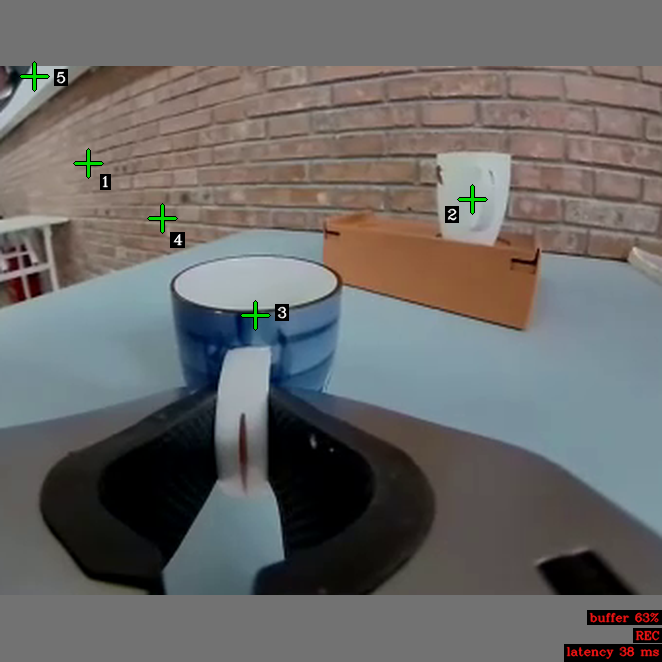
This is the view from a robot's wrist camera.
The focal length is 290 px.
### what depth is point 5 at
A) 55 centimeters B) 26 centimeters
A

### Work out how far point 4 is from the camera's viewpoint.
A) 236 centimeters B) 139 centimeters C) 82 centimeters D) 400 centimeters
C

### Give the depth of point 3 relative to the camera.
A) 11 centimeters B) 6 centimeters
A

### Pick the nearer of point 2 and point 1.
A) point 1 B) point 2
B

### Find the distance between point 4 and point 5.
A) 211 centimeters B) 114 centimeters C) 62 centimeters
B

